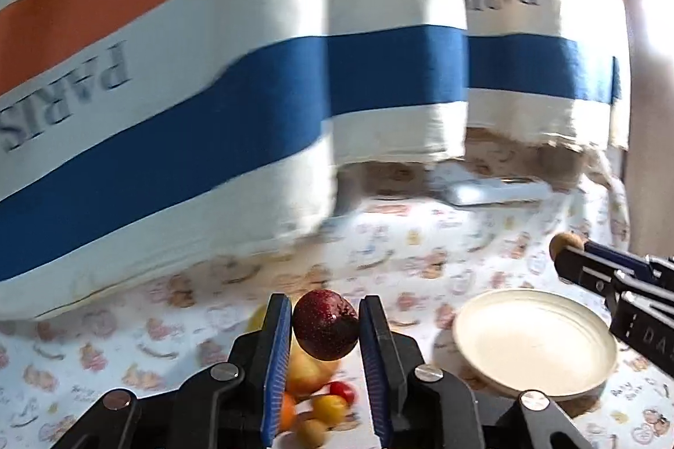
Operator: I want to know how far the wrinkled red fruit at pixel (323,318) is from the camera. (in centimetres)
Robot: 11.9cm from the camera.
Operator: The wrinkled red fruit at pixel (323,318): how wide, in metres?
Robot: Just about 0.026m.
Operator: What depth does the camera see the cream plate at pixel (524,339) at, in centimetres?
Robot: I'd say 33.5cm.
